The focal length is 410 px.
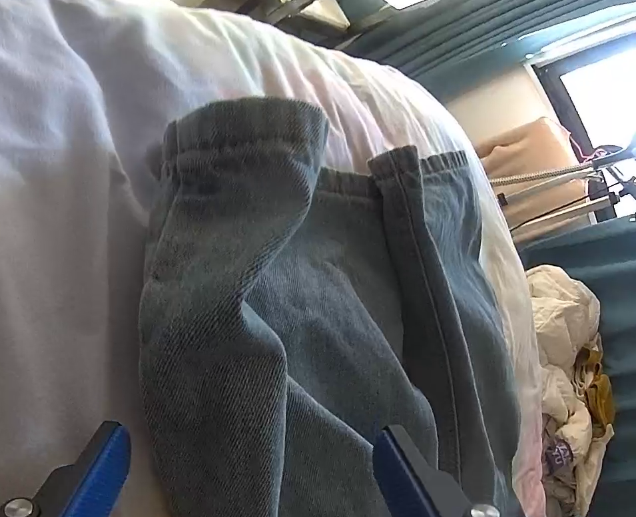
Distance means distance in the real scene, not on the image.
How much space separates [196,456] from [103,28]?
0.657 ft

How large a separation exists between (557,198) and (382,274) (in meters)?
1.28

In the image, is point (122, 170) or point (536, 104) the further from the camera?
point (536, 104)

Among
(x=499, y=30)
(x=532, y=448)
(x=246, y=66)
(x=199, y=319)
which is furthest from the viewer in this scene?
(x=499, y=30)

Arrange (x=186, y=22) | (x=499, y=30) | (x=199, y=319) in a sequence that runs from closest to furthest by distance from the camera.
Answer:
(x=199, y=319), (x=186, y=22), (x=499, y=30)

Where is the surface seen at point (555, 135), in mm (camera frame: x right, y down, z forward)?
(857, -463, 1236)

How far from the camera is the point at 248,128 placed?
132 mm

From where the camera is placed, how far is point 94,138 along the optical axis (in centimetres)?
13.6

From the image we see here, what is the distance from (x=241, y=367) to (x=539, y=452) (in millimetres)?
702

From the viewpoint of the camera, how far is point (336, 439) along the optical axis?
0.15 meters

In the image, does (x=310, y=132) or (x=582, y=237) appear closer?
(x=310, y=132)

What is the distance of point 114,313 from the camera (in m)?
0.12

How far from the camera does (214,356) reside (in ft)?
0.37

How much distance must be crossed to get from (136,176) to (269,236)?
6.7 centimetres

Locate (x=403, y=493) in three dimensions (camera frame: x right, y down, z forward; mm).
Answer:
(23, 56, 88)

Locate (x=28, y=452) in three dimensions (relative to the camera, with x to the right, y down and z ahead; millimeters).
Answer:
(-82, 54, 85)

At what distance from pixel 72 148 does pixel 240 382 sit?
0.343ft

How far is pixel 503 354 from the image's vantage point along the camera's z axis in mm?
395

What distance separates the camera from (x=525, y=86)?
1364 millimetres

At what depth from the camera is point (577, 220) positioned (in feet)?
4.33

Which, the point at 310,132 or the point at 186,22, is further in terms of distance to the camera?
the point at 186,22

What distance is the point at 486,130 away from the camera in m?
1.47

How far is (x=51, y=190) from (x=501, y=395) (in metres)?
0.44
